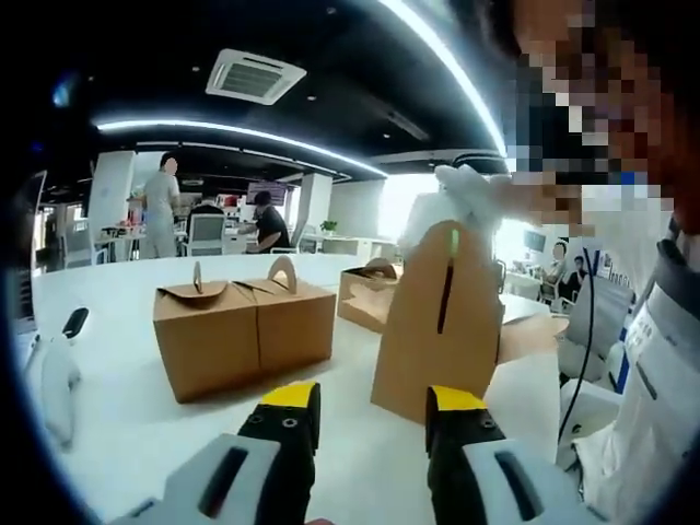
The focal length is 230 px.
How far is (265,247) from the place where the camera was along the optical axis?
2218 mm

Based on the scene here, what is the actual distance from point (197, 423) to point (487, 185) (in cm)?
28.6

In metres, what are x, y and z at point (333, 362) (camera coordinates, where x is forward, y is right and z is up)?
(0.264, -0.040, -0.098)

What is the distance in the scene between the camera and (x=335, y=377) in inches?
9.23

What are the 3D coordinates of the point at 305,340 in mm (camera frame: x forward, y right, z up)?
(240, -66, -65)

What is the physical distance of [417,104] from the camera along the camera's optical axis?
2.29m

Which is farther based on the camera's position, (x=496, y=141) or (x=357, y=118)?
(x=357, y=118)

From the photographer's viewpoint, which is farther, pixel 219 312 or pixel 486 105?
pixel 486 105

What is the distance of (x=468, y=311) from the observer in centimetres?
14.6

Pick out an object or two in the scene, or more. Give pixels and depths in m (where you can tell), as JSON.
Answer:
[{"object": "white table", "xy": [120, 410]}, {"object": "opened brown paper box", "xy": [435, 328], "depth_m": 0.160}]

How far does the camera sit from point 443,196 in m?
0.15

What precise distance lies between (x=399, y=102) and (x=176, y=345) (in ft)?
10.65

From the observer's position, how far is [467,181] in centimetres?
13.6

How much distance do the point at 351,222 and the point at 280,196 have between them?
2820 millimetres

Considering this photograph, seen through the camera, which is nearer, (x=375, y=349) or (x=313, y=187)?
(x=375, y=349)

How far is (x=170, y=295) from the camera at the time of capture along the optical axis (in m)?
0.15

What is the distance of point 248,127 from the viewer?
9.069 ft

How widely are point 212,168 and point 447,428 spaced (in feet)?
20.96
